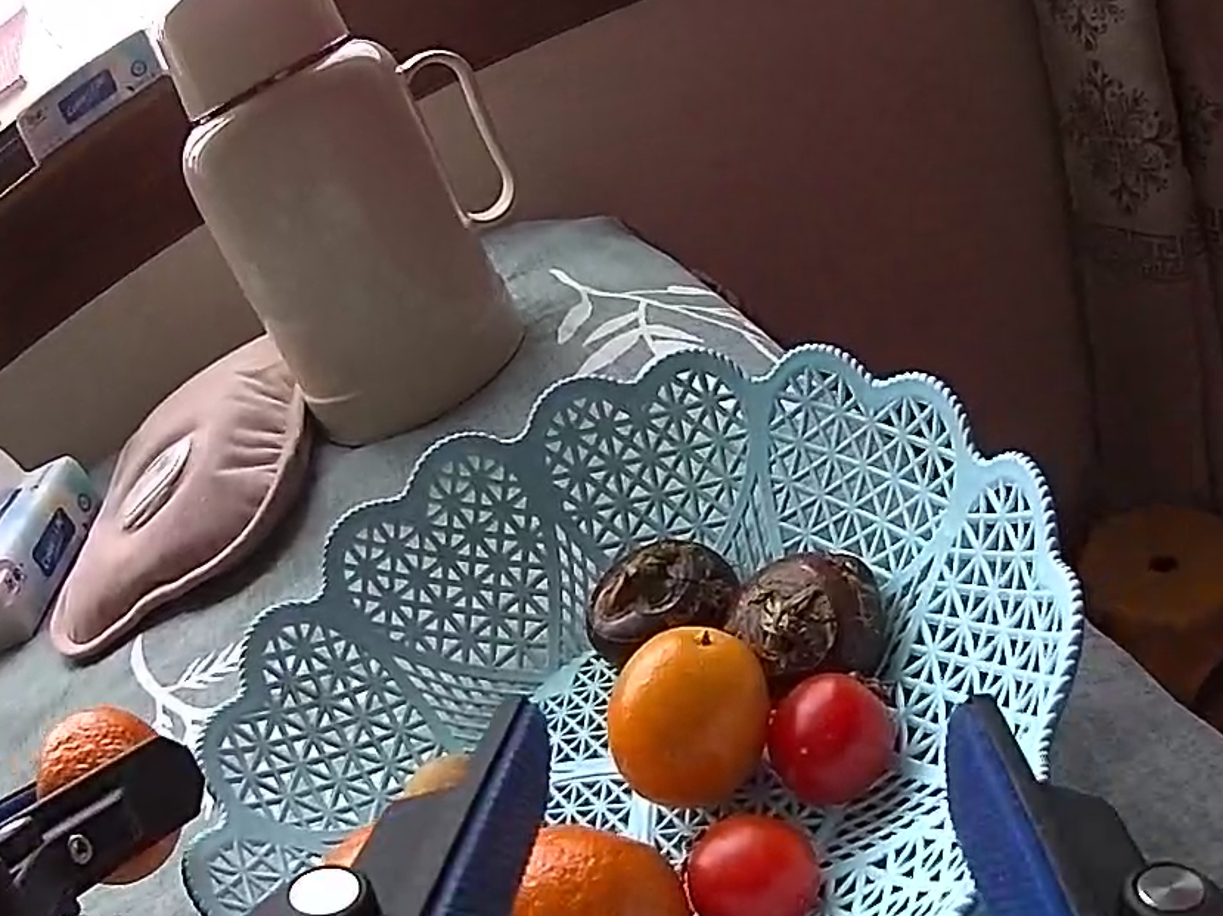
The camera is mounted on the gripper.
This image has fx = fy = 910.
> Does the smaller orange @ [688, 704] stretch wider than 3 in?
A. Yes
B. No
B.
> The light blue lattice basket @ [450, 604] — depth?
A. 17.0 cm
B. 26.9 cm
B.
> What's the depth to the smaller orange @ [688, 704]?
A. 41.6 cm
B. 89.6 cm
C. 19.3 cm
C.
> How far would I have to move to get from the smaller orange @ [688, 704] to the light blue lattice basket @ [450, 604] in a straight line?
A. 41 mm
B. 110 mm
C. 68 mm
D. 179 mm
B.
